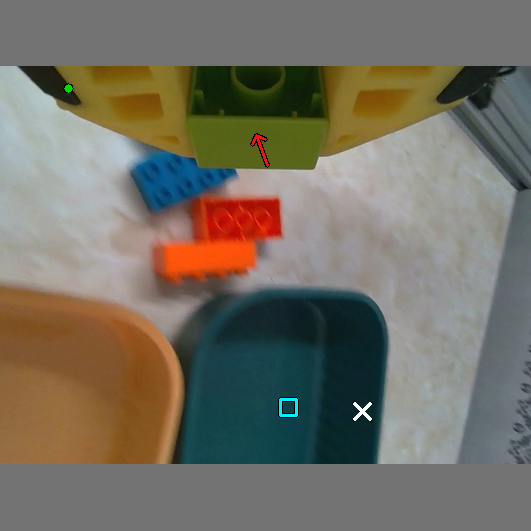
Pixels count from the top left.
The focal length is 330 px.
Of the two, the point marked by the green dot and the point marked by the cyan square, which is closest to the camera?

the point marked by the green dot

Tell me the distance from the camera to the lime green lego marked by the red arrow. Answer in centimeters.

7.5 centimeters from the camera.

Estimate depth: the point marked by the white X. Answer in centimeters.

Roughly 26.8 centimeters from the viewpoint.

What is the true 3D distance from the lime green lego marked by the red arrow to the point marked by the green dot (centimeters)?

Best guess: 3.8 centimeters.

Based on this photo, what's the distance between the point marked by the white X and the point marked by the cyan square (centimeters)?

Straight line: 6.4 centimeters.

